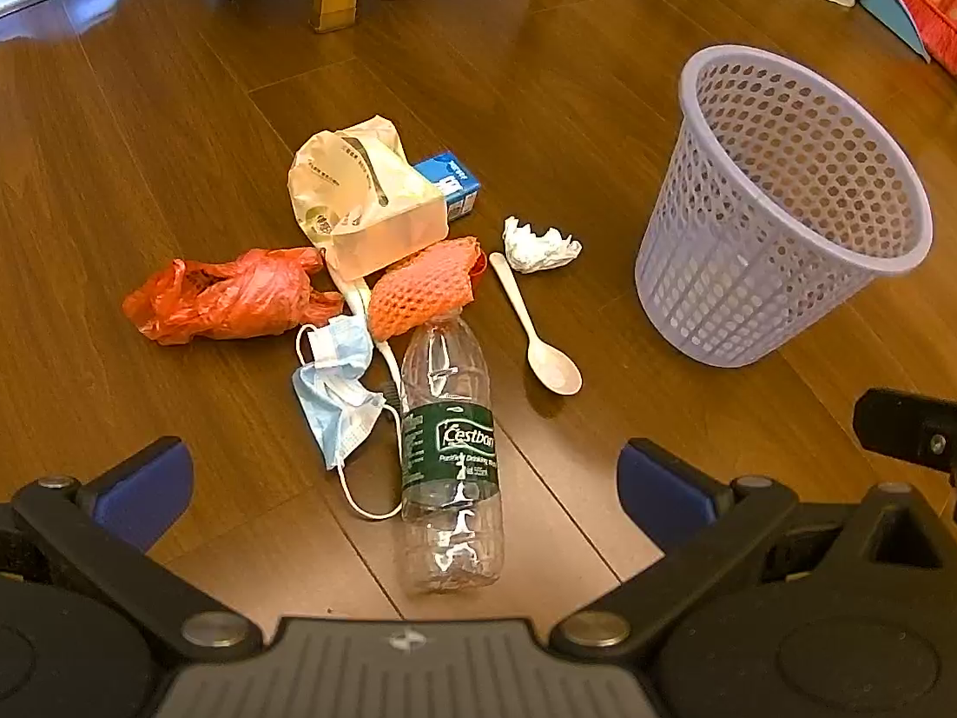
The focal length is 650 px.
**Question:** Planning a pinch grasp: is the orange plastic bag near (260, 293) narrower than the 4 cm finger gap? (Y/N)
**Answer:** N

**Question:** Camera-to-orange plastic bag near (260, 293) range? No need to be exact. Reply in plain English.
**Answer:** The z-distance from the camera to the orange plastic bag near (260, 293) is 46 cm.

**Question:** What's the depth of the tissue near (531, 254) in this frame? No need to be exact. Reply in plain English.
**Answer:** The estimated depth of the tissue near (531, 254) from the camera is 55 cm.

